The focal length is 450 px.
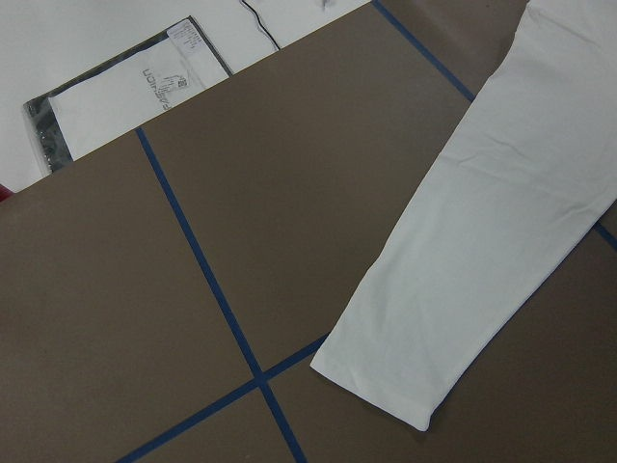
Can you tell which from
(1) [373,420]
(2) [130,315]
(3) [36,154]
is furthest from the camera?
(3) [36,154]

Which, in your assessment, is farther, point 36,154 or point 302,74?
point 36,154

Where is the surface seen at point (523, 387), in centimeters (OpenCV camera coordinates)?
(21.0, 15.0, 43.8)

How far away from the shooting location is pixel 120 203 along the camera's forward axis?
0.593m

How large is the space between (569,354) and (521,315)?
0.056 meters

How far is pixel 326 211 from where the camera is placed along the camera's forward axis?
1.787 ft

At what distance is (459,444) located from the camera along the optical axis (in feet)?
1.399

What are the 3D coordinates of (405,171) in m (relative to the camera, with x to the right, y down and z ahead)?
(0.118, -0.077, 0.551)

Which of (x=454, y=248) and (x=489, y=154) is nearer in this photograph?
(x=454, y=248)

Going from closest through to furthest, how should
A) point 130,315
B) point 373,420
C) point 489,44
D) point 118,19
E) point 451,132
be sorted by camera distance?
point 373,420 < point 130,315 < point 451,132 < point 489,44 < point 118,19

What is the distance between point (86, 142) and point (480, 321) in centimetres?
69.9

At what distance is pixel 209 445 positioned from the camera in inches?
18.04

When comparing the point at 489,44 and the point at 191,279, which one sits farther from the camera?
the point at 489,44

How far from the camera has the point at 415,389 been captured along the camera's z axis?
45.0 centimetres

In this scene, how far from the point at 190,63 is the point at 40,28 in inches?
14.73

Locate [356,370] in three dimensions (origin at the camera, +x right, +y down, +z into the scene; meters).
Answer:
(0.049, 0.142, 0.466)

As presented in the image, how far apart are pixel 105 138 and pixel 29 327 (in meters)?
0.370

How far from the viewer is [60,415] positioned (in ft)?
1.615

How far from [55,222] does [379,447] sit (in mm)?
489

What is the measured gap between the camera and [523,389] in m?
0.437

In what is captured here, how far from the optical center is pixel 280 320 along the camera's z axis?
0.499 meters

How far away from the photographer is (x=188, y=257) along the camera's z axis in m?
0.547

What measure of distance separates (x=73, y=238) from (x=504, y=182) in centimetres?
54.1
